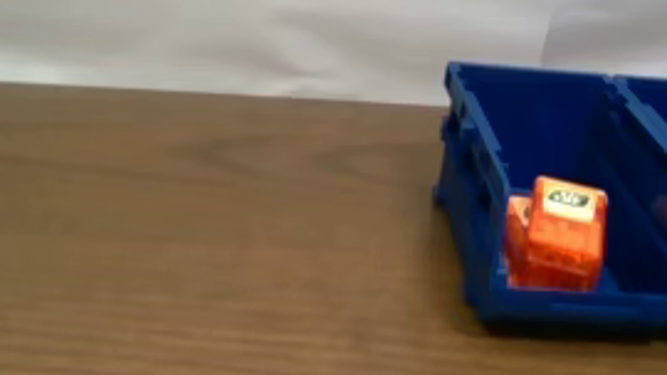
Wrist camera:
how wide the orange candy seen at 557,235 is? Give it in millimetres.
About 47 millimetres across.
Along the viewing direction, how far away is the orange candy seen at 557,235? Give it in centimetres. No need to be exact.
Close to 39 centimetres.
